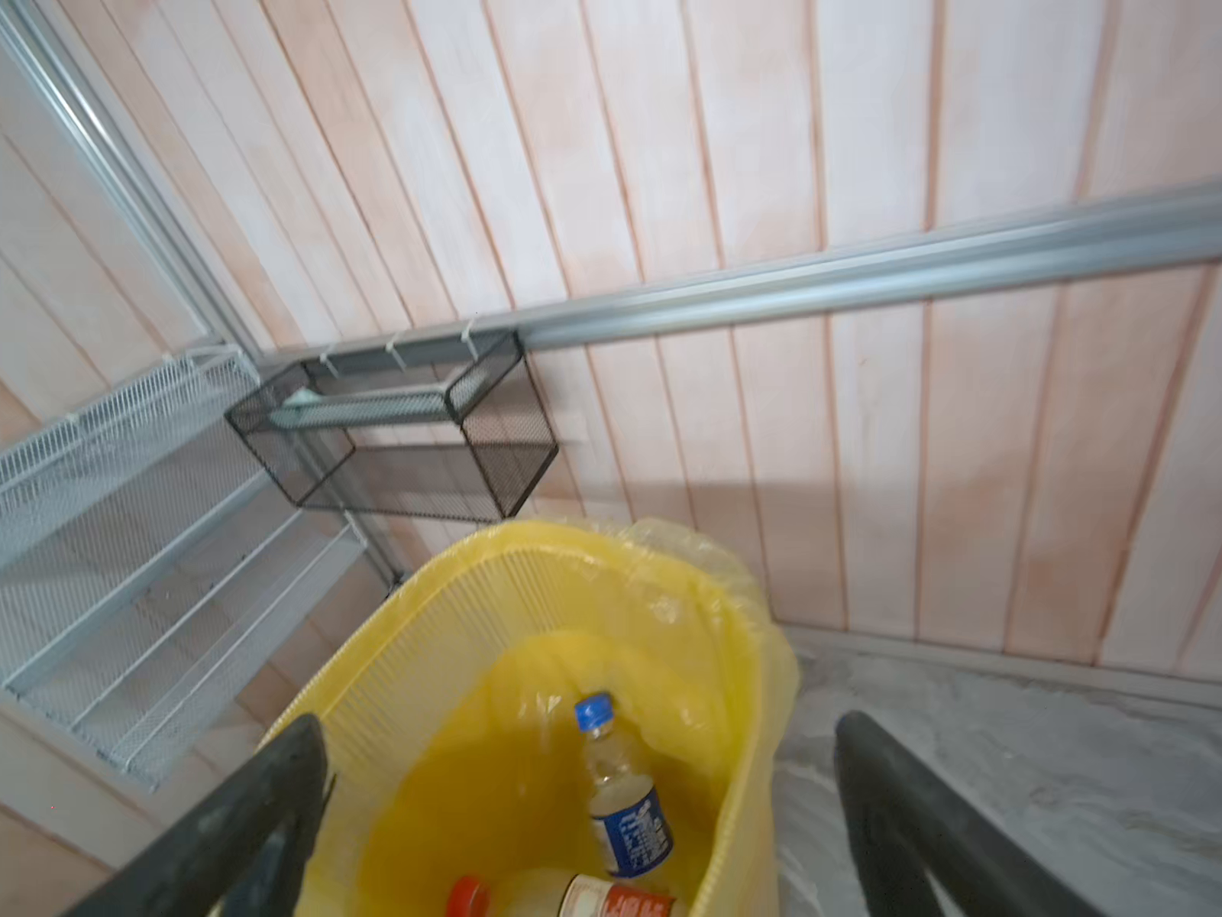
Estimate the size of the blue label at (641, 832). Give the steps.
Physical size ≈ 4.7 cm
Opposite edges: (602, 847), (667, 824)
Size in the image = √((667 − 602)² + (847 − 824)²) = 69 px
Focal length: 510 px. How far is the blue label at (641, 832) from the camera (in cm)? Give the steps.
Distance from the camera = focal length × physical size / size in the image = 510 × 4.7 / 69 = 34.7 cm
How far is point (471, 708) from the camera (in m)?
0.40
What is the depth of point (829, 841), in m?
0.42
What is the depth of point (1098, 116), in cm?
28.7
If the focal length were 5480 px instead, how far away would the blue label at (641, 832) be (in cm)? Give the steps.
Distance from the camera = focal length × physical size / size in the image = 5480 × 4.7 / 69 = 373.3 cm
